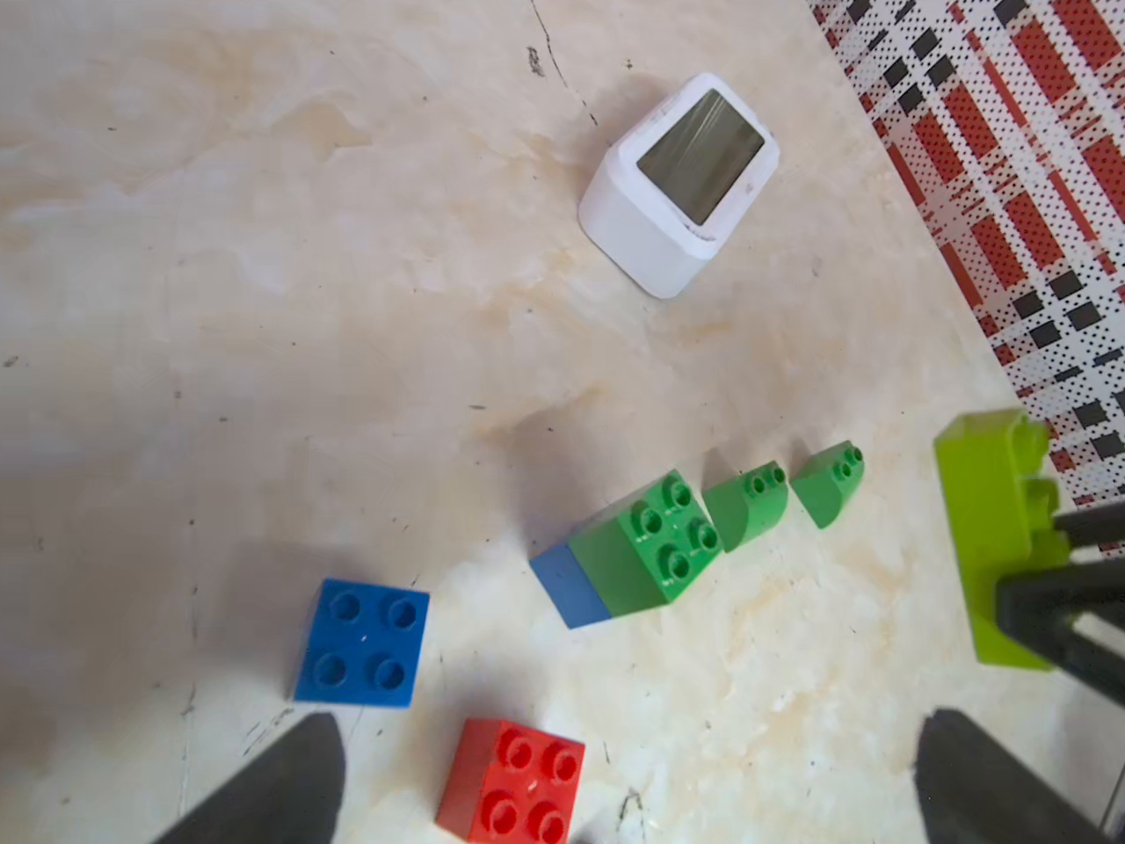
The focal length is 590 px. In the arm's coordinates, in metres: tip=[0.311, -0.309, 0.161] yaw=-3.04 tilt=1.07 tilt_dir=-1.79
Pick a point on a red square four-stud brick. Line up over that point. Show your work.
Red square four-stud brick: pixel (512, 787)
Spot straight below the gripper: (417, 758)
Error right in the picture ~ 0.021 m
Error up in the picture ~ -0.008 m
Picture right, in the arm's axes = (cos(yaw), sin(yaw)) = (cos(-3.04), sin(-3.04)) = (-0.995, -0.101)
Picture up, in the arm's axes = (-sin(yaw), cos(yaw)) = (0.101, -0.995)
Move = error right * picture right + error up * picture up = 0.021 * (-0.995, -0.101) + (-0.008) * (0.101, -0.995) = (-0.022, 0.006) m
Goal = tip + move = (0.311, -0.309) + (-0.022, 0.006) = (0.289, -0.303) m
Length of the move = sqrt((-0.022)**2 + 0.006**2) = 0.023 m
Lined up to begin with (within 0.02 m)? 0.023 >= 0.02, so no
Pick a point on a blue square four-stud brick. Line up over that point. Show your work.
Blue square four-stud brick: pixel (366, 642)
Spot straight below the gripper: (417, 758)
Error right in the picture ~ -0.029 m
Error up in the picture ~ 0.027 m
Picture right, in the arm's axes = (cos(yaw), sin(yaw)) = (cos(-3.04), sin(-3.04)) = (-0.995, -0.101)
Picture up, in the arm's axes = (-sin(yaw), cos(yaw)) = (0.101, -0.995)
Move = error right * picture right + error up * picture up = -0.029 * (-0.995, -0.101) + 0.027 * (0.101, -0.995) = (0.032, -0.024) m
Goal = tip + move = (0.311, -0.309) + (0.032, -0.024) = (0.343, -0.333) m
Length of the move = sqrt(0.032**2 + (-0.024)**2) = 0.040 m
Lined up to begin with (within 0.02 m)? 0.040 >= 0.02, so no
